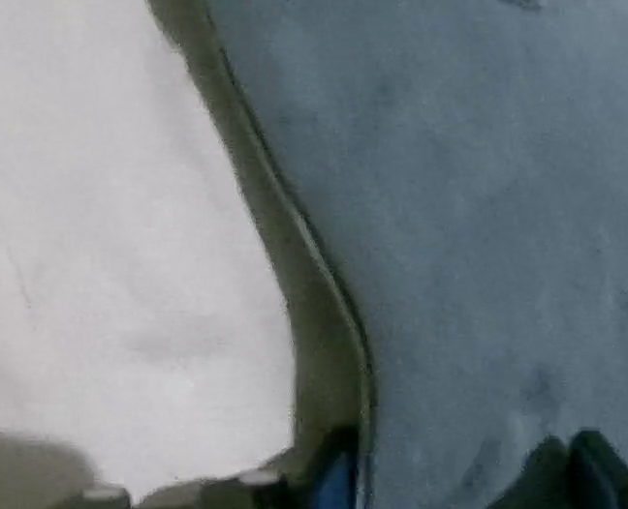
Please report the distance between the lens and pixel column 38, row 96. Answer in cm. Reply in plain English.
Estimated at 14.4 cm.
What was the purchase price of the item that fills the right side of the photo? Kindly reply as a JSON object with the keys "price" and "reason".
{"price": null, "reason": "The purchase price cannot be determined from the photo."}
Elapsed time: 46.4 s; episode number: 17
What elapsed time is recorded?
The recorded elapsed time is 46.4 s.
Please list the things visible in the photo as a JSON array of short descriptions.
["blue-grey sheet-like material with a raised edge", "plain white surface", "dark shadow along the edge", "dark objects at the bottom edge", "small blue patch at the bottom"]
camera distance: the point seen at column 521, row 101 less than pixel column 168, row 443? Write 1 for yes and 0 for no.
0
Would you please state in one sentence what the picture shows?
The picture shows a close view of a blue-grey, sheet-like material with a curving edge, beside a white surface, with a dark shadow between them and dark objects along the bottom.
